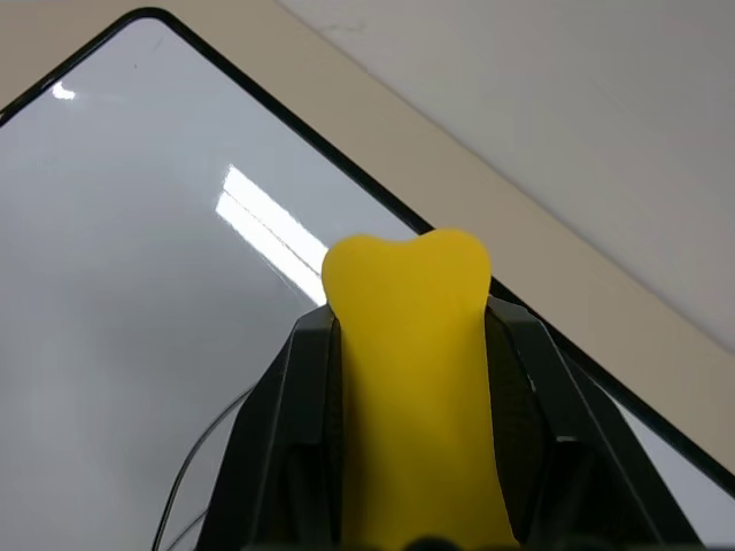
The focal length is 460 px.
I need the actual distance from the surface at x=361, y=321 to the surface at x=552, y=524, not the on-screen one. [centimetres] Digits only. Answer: 4.5
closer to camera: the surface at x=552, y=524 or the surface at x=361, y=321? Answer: surface at x=552, y=524
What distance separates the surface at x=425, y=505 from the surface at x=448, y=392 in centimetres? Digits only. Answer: 2.0
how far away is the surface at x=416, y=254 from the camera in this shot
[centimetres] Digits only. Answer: 9.1
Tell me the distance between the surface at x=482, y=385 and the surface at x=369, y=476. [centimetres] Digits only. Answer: 2.6
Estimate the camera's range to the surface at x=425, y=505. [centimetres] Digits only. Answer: 7.9
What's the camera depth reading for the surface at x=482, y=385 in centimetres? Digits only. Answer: 8.3
